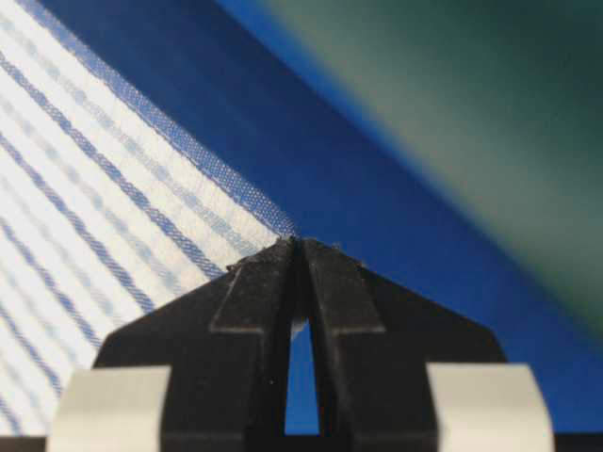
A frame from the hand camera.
Given pixel (251, 172) and pixel (600, 382), return the one closer to the camera. Tell me briefly.
Of pixel (600, 382) and pixel (251, 172), the one nearer the lens is pixel (600, 382).

Could you estimate how far pixel (559, 402) is from the camera in mm? Tell me briefly.
The distance between the lens and pixel (559, 402) is 264 millimetres.

Estimate the camera's range to pixel (465, 280). Use mm. Tell me briefly.
Pixel (465, 280) lies at roughly 288 millimetres from the camera.

Under 200 millimetres from the camera, pixel (589, 405)? Write 1 for yes and 0 for no.
0

